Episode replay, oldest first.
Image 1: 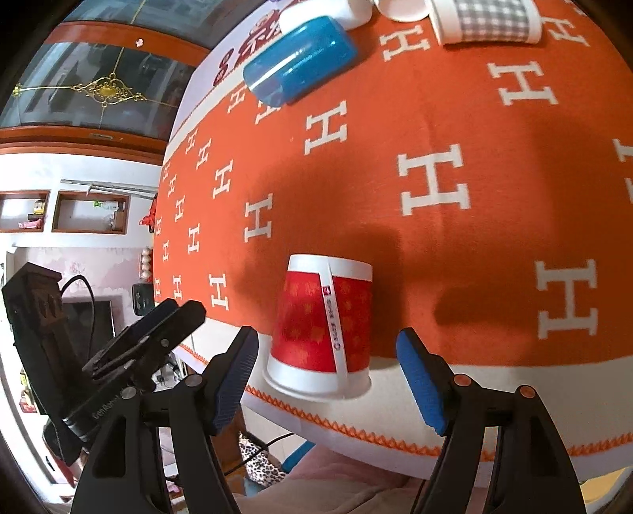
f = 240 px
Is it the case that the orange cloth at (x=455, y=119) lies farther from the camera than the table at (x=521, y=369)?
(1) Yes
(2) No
1
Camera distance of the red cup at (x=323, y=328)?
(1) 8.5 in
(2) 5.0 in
2
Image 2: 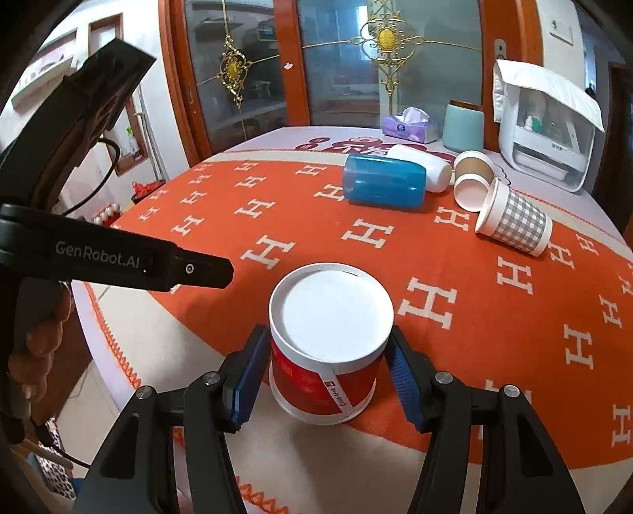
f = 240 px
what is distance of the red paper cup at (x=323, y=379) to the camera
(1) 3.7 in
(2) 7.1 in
1
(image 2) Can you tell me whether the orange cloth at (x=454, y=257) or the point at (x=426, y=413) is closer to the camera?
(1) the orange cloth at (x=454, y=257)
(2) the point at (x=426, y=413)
2
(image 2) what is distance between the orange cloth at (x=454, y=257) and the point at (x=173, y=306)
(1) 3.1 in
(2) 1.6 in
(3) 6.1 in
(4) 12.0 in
4
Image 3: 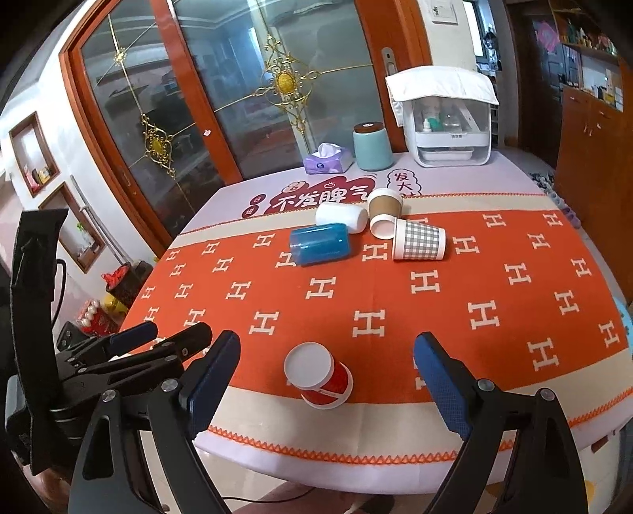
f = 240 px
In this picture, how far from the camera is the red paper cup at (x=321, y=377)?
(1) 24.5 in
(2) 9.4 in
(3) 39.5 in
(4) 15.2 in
2
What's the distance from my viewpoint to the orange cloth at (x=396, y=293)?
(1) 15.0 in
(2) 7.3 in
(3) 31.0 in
1
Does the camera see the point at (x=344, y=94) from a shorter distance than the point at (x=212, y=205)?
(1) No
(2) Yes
2
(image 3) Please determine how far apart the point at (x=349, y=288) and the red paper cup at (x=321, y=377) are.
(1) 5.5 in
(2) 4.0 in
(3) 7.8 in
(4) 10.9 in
3
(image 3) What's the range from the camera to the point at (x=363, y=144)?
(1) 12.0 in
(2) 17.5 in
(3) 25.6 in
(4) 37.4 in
3
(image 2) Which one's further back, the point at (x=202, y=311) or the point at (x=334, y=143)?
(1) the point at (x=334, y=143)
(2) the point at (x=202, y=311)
1
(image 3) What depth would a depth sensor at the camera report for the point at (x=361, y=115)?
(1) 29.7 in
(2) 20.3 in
1
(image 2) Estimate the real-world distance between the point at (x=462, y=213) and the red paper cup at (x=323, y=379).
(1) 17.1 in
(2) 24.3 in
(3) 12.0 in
3
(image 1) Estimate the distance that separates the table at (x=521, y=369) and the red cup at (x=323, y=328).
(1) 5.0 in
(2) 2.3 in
1
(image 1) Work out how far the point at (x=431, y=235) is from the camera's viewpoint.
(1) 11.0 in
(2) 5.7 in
2
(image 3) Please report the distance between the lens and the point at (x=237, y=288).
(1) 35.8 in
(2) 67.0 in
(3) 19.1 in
3
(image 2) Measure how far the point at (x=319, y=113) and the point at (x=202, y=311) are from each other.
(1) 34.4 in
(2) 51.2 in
1
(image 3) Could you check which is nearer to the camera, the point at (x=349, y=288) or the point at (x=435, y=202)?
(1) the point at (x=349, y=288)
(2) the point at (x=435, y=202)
1
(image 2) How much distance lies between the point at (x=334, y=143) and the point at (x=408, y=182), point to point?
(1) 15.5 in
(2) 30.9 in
1
